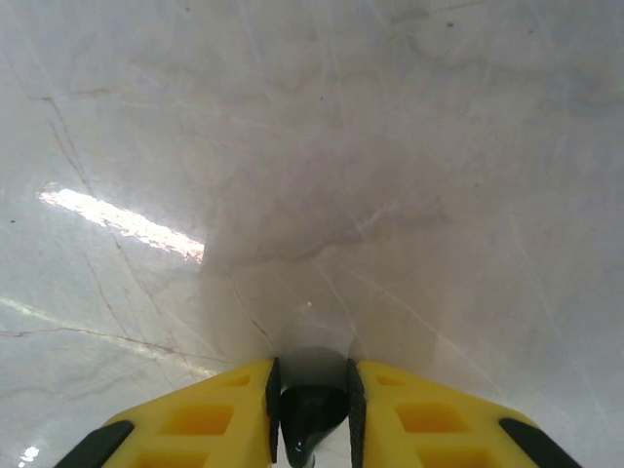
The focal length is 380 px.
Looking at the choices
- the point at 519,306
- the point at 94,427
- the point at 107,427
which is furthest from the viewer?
the point at 94,427

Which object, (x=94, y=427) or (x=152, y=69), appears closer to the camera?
(x=152, y=69)

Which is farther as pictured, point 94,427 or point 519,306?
point 94,427

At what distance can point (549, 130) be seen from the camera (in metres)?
0.065

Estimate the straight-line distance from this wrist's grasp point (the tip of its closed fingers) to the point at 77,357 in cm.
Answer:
5.8

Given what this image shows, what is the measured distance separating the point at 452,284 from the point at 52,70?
84 mm

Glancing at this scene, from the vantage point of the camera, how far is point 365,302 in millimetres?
82

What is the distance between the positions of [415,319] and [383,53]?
54 millimetres

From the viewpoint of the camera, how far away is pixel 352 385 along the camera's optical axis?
3.24 inches

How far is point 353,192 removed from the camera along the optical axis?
0.072m

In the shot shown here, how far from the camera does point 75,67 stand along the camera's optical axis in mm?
64

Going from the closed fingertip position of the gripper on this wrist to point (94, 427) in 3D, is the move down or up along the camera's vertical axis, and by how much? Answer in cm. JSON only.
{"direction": "down", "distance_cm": 1.8}

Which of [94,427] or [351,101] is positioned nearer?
[351,101]

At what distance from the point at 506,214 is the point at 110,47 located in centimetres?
7.6

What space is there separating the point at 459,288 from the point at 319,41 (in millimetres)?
55

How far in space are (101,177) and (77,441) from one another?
8.2cm

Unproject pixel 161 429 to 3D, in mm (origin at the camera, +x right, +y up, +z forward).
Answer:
(-23, -31, 61)

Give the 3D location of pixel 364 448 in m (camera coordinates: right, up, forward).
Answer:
(0.010, -0.039, 0.069)

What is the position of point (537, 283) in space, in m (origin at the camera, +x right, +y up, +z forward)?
(0.047, -0.010, 0.078)

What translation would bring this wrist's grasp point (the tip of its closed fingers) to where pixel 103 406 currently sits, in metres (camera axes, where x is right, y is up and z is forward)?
(-0.056, -0.010, 0.008)

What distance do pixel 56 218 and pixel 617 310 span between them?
0.388ft

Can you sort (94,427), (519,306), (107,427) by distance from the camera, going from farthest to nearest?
(94,427) > (519,306) > (107,427)

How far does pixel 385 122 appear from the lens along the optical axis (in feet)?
0.216

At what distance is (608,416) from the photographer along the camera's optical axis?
94 mm

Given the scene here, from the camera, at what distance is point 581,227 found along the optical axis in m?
0.073

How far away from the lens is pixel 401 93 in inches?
2.51

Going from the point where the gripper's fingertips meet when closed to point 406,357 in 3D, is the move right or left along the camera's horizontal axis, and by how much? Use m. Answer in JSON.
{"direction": "right", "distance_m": 0.021}
